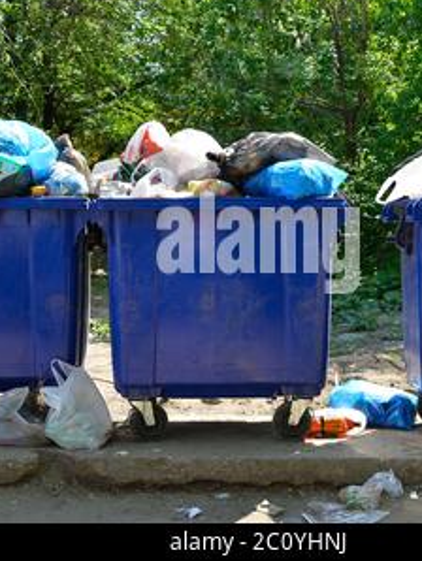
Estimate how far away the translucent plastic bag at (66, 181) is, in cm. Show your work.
Opposite edges: (43, 183), (87, 183)
Physical size ≈ 18.9 cm
Size in pixels = 87 − 43 = 44 px
Focal length ≈ 1050 px
Depth = focal length × physical size / size in pixels = 1050 × 18.9 / 44 = 451.0 cm
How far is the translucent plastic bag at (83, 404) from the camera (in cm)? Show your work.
Opposite edges: (70, 363), (71, 450)
Physical size ≈ 35.7 cm
Size in pixels = √((71 − 70)² + (450 − 363)²) = 87 px
Depth = focal length × physical size / size in pixels = 1050 × 35.7 / 87 = 430.9 cm
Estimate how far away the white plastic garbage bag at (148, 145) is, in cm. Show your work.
Opposite edges: (161, 122), (130, 165)
Physical size ≈ 23.7 cm
Size in pixels = √((161 − 130)² + (165 − 122)²) = 53 px
Depth = focal length × physical size / size in pixels = 1050 × 23.7 / 53 = 469.5 cm
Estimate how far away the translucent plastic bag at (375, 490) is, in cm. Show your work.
Opposite edges: (344, 505), (400, 479)
Physical size ≈ 23.8 cm
Size in pixels = √((400 − 344)² + (505 − 479)²) = 62 px
Depth = focal length × physical size / size in pixels = 1050 × 23.8 / 62 = 403.1 cm
